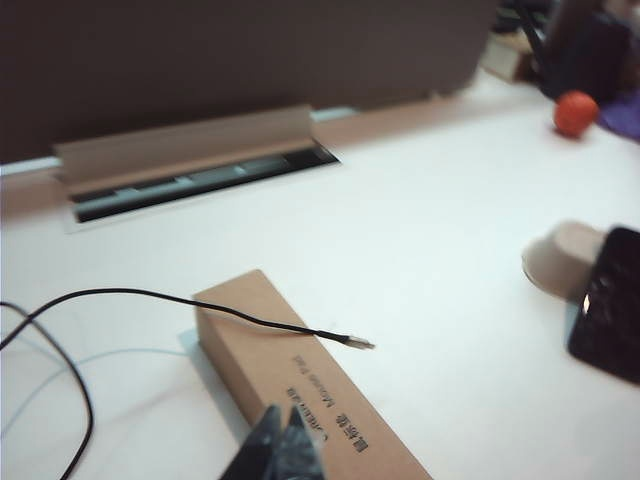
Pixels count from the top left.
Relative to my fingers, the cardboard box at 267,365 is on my left.
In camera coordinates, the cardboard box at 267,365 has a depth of three hundred forty-five millimetres.
